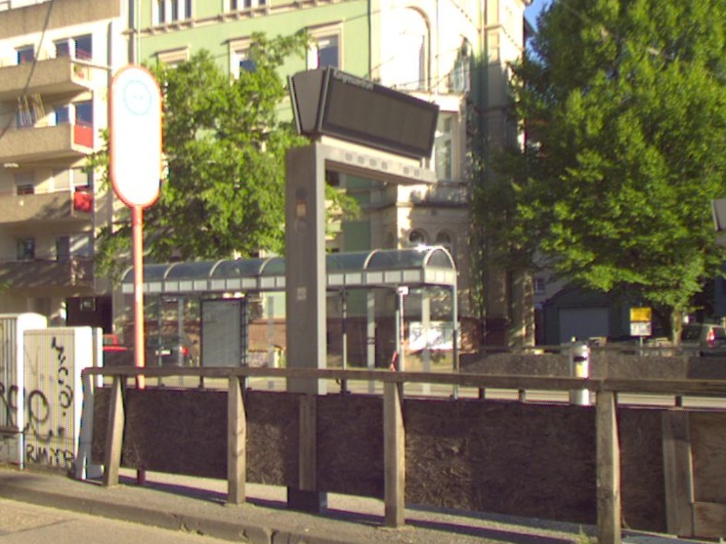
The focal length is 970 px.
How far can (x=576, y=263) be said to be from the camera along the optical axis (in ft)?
104

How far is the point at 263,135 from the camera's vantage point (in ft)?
124

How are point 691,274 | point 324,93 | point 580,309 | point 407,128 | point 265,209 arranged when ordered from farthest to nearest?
point 580,309 → point 691,274 → point 265,209 → point 407,128 → point 324,93

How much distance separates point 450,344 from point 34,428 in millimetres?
27279

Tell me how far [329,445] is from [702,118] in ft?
83.4

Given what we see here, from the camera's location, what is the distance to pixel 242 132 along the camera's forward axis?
1302 inches

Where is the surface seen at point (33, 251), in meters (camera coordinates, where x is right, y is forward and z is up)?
(-15.31, 43.88, 0.95)

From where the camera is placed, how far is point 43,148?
131 feet

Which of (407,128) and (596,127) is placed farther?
(596,127)

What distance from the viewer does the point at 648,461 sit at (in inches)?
223

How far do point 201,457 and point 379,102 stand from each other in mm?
3030

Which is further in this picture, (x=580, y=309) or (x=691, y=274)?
(x=580, y=309)

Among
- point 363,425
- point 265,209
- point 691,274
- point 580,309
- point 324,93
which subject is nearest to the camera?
point 363,425

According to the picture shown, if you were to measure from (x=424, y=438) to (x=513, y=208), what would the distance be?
27.6m

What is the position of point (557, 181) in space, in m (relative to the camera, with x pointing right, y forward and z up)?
(6.05, 32.15, 2.77)

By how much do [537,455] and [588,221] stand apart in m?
25.1

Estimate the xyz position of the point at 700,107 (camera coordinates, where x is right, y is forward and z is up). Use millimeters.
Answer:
(9473, 29540, 4501)

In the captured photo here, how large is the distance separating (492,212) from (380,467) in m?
27.5

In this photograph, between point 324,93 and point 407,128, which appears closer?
point 324,93

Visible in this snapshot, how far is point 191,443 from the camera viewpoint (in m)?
7.60

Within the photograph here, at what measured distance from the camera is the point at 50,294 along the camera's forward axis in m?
41.0

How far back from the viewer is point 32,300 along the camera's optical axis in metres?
41.4

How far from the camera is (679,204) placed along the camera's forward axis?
30506mm
